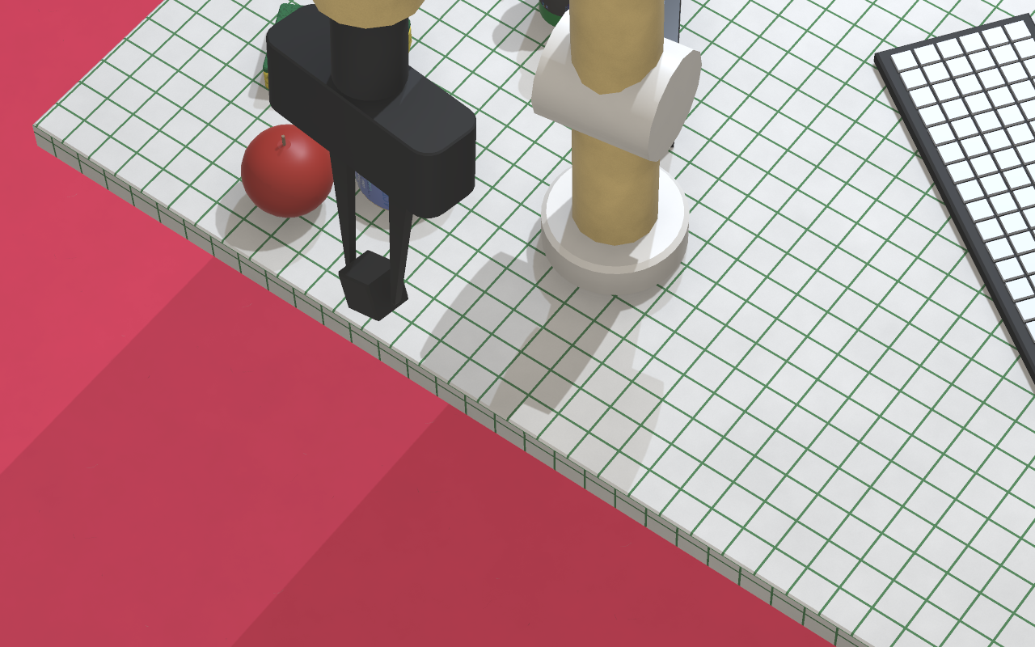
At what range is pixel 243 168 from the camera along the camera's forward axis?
7.225 feet

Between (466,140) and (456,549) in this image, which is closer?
(466,140)

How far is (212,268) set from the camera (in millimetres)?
3294

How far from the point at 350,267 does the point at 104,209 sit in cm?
162.1

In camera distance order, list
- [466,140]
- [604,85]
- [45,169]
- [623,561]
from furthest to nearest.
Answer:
1. [45,169]
2. [623,561]
3. [604,85]
4. [466,140]

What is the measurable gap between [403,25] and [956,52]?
80.8 cm

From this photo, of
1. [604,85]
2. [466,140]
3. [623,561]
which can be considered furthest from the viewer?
[623,561]

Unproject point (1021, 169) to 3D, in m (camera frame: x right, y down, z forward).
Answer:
(0.381, -0.117, 2.224)

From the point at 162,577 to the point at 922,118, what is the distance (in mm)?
1145

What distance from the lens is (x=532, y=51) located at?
2.32 metres

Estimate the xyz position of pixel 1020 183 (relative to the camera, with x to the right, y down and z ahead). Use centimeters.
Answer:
(38.0, -10.6, 221.7)

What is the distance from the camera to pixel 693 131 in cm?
227.2

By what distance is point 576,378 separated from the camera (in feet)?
7.04

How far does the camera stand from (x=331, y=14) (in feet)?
5.13

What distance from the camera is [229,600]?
3.06m

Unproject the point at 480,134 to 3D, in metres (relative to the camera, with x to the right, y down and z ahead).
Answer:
(-0.028, -0.146, 2.275)

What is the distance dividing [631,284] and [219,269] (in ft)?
3.92

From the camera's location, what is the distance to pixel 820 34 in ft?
7.62

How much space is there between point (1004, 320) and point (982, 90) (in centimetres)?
20.8

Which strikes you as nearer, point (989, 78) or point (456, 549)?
point (989, 78)

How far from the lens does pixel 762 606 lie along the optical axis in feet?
9.97

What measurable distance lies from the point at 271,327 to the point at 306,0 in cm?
93.7
